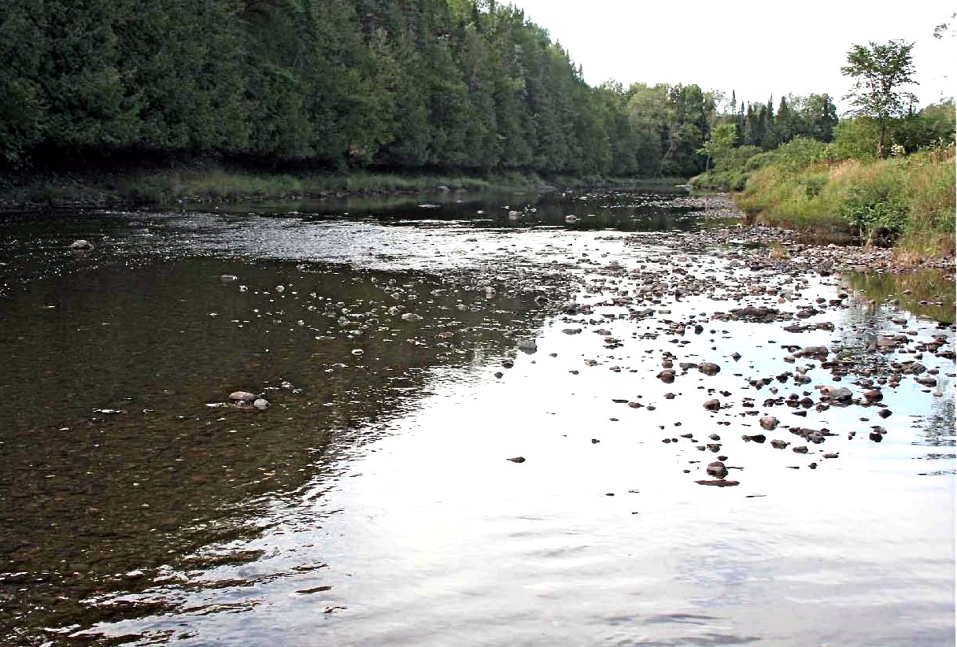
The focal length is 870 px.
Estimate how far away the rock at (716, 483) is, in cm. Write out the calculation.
Edges: (696, 483), (739, 483)
Real size ≈ 35.4 cm
Size in the image = 739 - 696 = 43 px
Depth = focal length * real size / size in the image = 870 * 35.4 / 43 = 716.2 cm
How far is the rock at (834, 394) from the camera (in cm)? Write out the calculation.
Edges: (820, 393), (853, 394)
Real size ≈ 36.0 cm
Size in the image = sqrt((853 - 820)^2 + (394 - 393)^2) = 33 px
Depth = focal length * real size / size in the image = 870 * 36.0 / 33 = 949.1 cm
